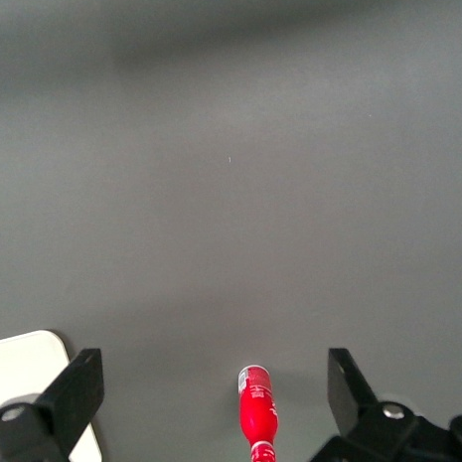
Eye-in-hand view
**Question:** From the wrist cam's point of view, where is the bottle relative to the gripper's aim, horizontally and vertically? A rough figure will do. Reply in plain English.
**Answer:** The offset is 4 cm to the right and 25 cm down.

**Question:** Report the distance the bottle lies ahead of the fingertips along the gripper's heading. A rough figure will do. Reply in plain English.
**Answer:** Close to 34 cm.

